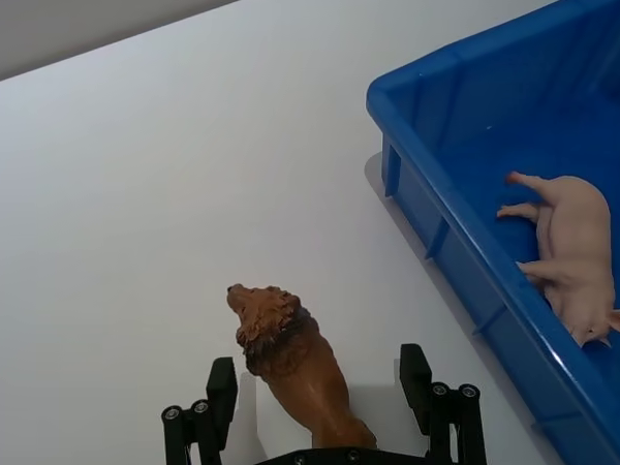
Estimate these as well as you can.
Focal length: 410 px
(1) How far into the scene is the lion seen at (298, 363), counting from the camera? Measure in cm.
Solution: Approximately 15.2 centimeters.
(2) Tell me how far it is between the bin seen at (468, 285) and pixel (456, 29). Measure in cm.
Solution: Approximately 22.3 centimeters.
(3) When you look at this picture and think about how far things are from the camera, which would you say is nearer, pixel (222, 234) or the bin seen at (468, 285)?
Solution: The bin seen at (468, 285).
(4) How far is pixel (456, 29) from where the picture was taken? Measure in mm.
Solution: Approximately 315 millimeters.
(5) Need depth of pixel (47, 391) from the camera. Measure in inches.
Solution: Approximately 8.3 inches.
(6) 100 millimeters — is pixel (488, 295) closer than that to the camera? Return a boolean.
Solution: False
